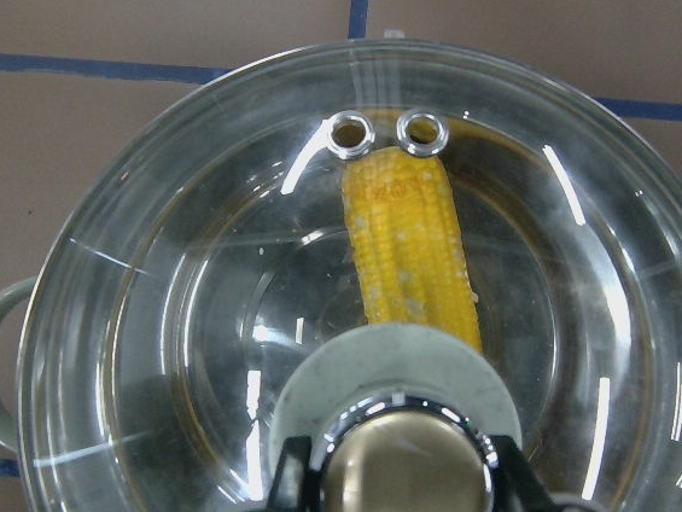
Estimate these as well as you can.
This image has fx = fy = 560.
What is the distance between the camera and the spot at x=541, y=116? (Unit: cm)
19.1
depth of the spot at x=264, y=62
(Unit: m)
0.186
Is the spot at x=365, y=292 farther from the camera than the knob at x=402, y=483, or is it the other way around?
spot at x=365, y=292
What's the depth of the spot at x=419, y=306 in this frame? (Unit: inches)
9.1
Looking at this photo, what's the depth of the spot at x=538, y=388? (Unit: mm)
271
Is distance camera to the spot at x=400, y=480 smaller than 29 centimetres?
Yes.
